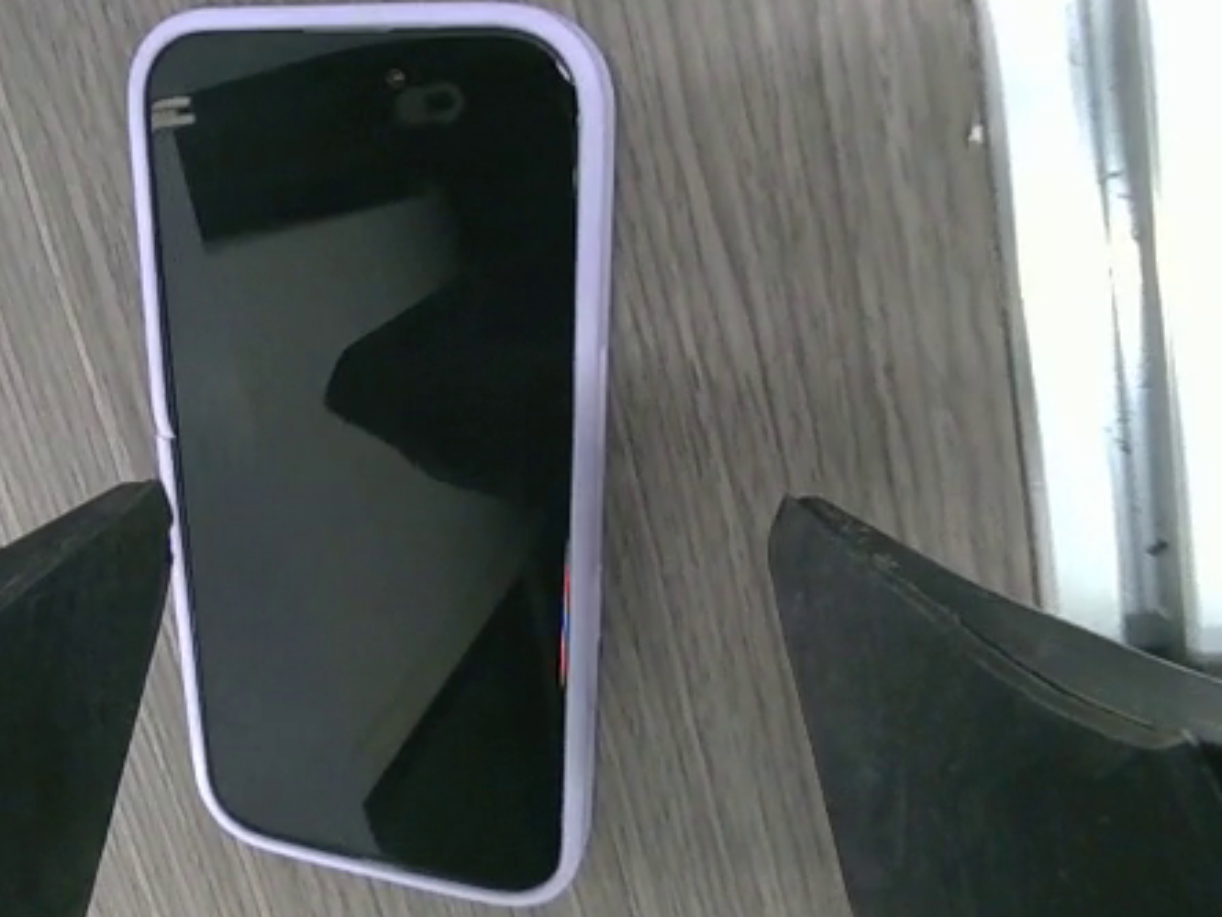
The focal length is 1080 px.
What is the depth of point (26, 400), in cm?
20.7
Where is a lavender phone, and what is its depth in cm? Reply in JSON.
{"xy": [372, 450], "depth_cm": 17.8}
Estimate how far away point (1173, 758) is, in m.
0.064
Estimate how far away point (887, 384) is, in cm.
15.9
